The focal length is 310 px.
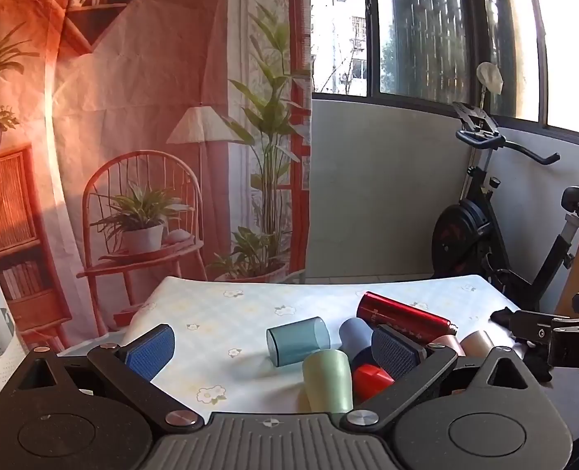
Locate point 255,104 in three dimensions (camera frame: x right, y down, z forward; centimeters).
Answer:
(-11.4, -46.4, 101.6)

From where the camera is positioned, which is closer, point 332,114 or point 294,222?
point 294,222

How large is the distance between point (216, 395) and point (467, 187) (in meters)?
1.666

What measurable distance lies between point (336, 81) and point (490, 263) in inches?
45.67

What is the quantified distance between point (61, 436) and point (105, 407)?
0.58 inches

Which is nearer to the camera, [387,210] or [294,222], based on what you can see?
[294,222]

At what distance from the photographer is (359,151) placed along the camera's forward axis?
4.938 ft

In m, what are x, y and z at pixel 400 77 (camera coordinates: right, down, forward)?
(0.646, -0.913, 1.528)

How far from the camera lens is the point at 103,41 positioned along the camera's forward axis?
2.032 ft

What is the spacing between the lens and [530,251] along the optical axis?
1120 millimetres

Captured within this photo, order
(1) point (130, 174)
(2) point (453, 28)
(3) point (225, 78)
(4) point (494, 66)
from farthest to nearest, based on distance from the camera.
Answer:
1. (2) point (453, 28)
2. (4) point (494, 66)
3. (3) point (225, 78)
4. (1) point (130, 174)

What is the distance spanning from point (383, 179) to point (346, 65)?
0.651 metres

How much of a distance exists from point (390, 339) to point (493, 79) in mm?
1847

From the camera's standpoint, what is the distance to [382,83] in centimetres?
150.3

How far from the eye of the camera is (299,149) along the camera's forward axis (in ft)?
3.931

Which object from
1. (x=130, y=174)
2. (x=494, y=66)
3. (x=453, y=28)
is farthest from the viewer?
(x=453, y=28)

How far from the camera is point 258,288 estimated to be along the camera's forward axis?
2.305 ft

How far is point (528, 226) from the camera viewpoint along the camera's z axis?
1137 mm

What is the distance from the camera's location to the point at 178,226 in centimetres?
97.9

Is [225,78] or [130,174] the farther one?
[225,78]

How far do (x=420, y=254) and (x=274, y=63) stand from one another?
1327mm

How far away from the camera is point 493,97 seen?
1411 millimetres

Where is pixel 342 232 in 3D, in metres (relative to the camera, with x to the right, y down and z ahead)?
(0.286, -0.014, 1.650)
